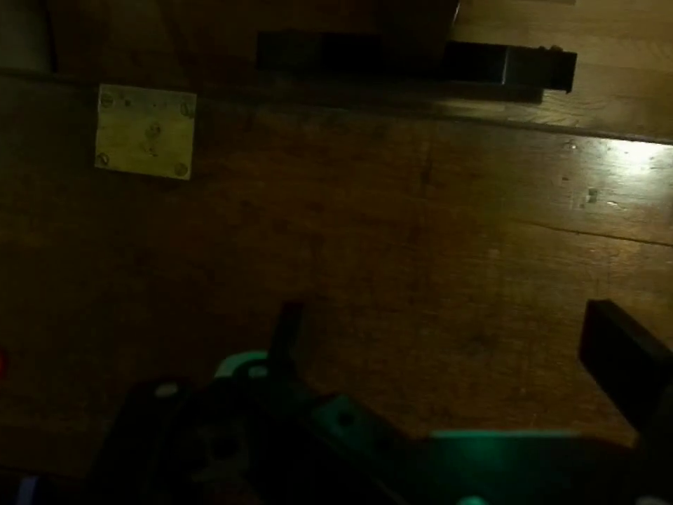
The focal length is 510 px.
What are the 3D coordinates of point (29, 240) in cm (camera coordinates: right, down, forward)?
(-25.1, -0.9, 43.0)

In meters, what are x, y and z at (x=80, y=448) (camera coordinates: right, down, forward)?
(-0.218, 0.167, 0.446)

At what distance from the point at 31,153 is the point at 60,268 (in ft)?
0.310

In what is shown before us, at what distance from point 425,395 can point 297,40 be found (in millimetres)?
875

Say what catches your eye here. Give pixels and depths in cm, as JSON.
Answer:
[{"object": "brass plate", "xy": [146, 131], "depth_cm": 41.0}]

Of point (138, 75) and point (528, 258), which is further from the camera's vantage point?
point (138, 75)

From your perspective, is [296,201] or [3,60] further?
[3,60]

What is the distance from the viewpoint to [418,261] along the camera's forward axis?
39.5cm

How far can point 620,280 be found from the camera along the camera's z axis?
1.249 ft

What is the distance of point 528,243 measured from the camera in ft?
1.264

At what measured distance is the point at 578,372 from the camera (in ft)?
1.283

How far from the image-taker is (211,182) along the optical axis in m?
0.407

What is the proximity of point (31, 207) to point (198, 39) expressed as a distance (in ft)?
2.803

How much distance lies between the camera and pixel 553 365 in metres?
0.392

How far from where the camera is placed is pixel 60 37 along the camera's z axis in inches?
47.09

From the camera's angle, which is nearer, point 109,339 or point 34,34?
point 109,339

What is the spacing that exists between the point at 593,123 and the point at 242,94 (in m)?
0.930

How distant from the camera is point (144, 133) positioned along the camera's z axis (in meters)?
0.410
